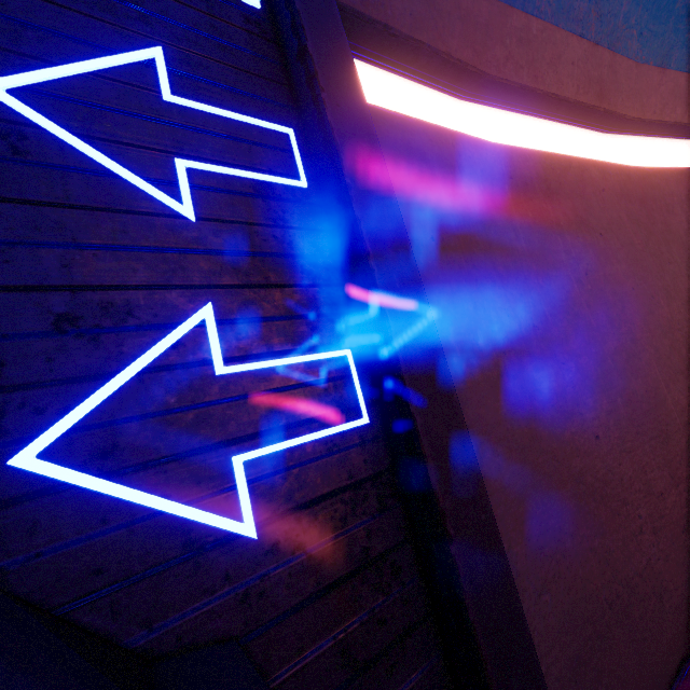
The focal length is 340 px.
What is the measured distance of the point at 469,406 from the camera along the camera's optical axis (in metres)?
3.08

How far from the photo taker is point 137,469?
1.26 meters

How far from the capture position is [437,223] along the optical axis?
142 inches

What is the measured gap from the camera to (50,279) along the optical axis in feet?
4.22

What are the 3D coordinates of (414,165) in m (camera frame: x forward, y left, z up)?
(3.65, -0.74, 1.90)

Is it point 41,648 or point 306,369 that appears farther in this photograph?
point 306,369

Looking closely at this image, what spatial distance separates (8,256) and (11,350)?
36 centimetres

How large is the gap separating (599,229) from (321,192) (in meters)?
5.18

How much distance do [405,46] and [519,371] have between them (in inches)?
150

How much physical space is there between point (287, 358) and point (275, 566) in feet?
2.92

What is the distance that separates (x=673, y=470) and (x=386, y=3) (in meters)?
6.40

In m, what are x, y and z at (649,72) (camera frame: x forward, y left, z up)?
(6.18, -5.46, 4.88)

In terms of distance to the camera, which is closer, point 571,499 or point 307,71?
point 307,71

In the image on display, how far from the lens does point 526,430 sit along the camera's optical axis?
3.38 m

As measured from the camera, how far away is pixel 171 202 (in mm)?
1617

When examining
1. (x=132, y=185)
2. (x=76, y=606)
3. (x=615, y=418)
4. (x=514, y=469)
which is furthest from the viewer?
(x=615, y=418)

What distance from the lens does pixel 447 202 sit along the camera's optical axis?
3.80 metres

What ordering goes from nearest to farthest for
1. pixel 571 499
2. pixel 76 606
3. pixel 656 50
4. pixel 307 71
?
pixel 76 606
pixel 307 71
pixel 571 499
pixel 656 50

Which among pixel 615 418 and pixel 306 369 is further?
pixel 615 418

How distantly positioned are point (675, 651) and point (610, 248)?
16.4ft

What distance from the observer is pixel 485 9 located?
4320 millimetres

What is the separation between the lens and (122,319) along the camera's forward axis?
138 centimetres

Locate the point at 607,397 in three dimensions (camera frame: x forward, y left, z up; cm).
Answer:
(425, -323, -64)
